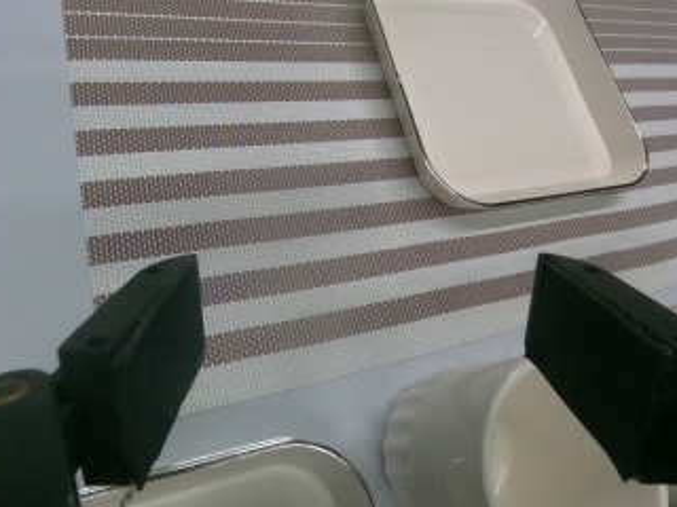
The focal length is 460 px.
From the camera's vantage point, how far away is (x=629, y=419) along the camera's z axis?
0.074 metres

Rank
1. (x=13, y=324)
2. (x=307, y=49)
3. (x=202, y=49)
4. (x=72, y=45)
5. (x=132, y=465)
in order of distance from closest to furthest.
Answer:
1. (x=132, y=465)
2. (x=13, y=324)
3. (x=72, y=45)
4. (x=202, y=49)
5. (x=307, y=49)

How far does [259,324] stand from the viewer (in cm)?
17.8

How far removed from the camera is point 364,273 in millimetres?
201

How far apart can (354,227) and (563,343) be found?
126 mm

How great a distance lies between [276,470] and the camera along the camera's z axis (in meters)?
0.159

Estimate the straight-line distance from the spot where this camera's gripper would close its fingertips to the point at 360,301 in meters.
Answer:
0.083

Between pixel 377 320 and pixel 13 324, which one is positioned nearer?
pixel 13 324

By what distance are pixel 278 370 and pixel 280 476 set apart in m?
0.037

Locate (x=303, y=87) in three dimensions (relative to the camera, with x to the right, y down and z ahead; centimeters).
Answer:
(-1.7, -8.1, 22.2)

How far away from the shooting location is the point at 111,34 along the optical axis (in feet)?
0.642

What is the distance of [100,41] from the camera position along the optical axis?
193 mm

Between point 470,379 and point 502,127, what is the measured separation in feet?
0.543

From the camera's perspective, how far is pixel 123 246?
17.0cm

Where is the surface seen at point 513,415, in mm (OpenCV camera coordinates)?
(67, 63, 179)

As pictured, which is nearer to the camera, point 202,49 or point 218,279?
point 218,279

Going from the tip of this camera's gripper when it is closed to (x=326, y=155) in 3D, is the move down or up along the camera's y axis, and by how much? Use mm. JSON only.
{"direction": "up", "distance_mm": 53}

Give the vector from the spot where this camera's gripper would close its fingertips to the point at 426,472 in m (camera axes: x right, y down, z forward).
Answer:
(0.022, 0.062, 0.033)

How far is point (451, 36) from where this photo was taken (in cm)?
26.8

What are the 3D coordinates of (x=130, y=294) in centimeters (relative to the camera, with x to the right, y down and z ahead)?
(-3.6, 0.7, 7.7)

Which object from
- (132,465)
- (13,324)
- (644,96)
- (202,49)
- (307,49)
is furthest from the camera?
(644,96)

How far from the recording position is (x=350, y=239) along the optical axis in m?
0.204

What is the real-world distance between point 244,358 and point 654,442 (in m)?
0.132

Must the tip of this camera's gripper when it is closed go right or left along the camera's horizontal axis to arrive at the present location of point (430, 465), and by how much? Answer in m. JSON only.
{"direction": "right", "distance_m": 0.023}

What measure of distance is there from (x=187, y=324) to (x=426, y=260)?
0.144 m

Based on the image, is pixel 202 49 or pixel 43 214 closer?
pixel 43 214

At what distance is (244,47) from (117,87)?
0.206 feet
